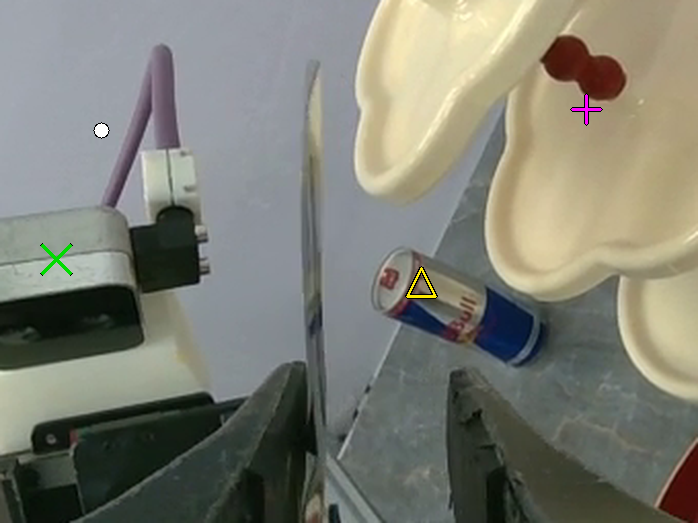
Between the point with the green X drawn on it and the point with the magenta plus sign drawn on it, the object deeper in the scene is the point with the magenta plus sign drawn on it.
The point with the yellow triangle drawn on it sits fifty-seven centimetres from the camera.
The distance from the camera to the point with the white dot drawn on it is seventy-four centimetres.
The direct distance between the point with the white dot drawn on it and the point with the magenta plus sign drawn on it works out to forty-six centimetres.
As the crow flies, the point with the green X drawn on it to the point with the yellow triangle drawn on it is thirty-nine centimetres.
